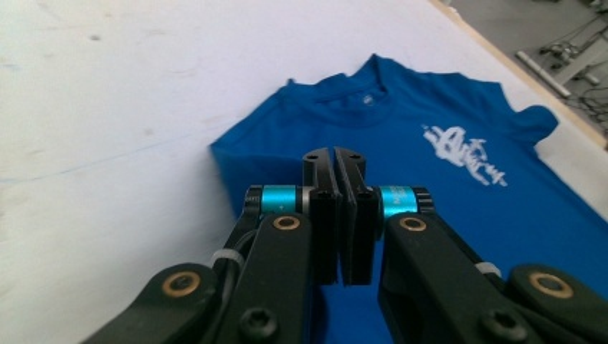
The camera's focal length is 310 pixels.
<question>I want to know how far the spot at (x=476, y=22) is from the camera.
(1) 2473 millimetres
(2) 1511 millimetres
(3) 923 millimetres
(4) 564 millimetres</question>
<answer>(1) 2473 millimetres</answer>
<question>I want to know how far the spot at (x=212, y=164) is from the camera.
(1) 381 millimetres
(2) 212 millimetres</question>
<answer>(2) 212 millimetres</answer>
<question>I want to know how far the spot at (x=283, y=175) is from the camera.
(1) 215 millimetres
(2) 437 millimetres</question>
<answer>(1) 215 millimetres</answer>
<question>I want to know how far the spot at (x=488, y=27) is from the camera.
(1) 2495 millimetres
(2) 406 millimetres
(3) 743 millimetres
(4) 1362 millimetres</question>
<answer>(1) 2495 millimetres</answer>
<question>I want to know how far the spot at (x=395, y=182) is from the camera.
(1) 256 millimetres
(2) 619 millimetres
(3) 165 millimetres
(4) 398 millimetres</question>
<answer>(1) 256 millimetres</answer>
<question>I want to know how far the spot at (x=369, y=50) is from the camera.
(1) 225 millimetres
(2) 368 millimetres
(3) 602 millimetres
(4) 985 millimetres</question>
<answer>(2) 368 millimetres</answer>
